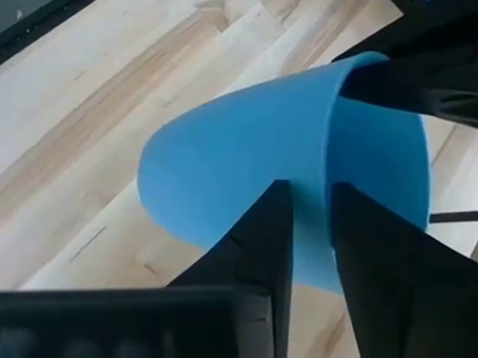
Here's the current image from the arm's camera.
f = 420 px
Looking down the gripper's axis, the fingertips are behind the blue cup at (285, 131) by 1.1 cm.
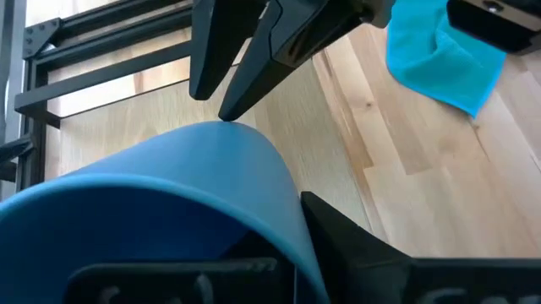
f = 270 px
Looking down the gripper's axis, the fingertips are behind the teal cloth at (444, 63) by 23.3 cm.
